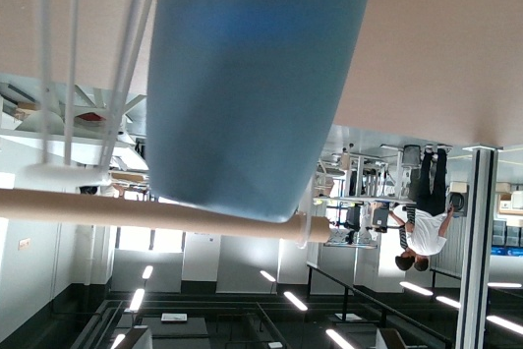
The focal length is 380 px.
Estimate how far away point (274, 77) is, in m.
0.14
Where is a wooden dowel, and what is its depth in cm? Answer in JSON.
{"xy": [121, 210], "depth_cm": 16.9}
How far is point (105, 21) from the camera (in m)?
0.35
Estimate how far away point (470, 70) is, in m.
0.40
